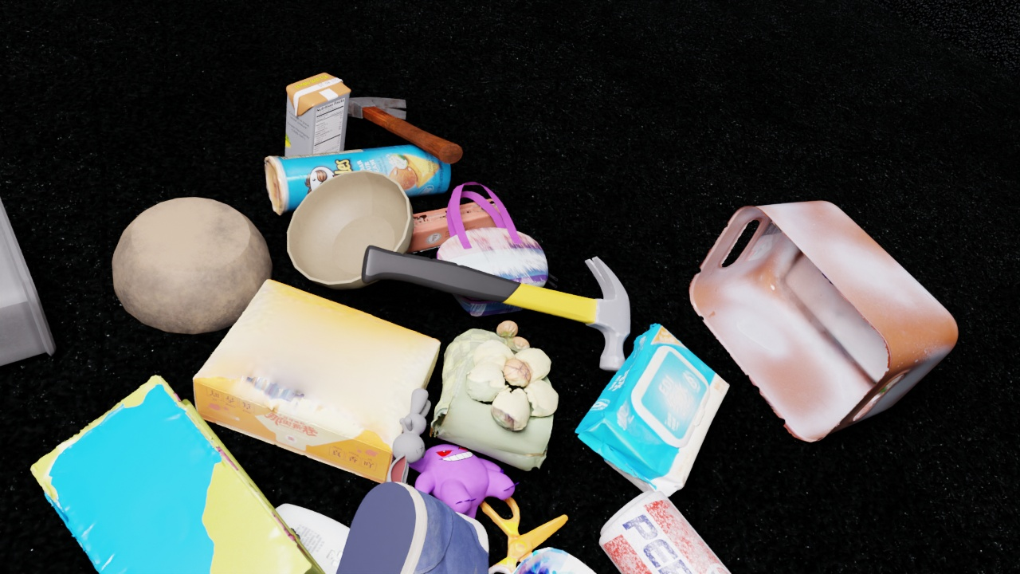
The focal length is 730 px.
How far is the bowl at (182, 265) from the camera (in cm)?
78.8
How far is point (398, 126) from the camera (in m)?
0.972
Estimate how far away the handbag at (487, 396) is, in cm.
73.4
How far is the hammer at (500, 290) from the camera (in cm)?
81.2
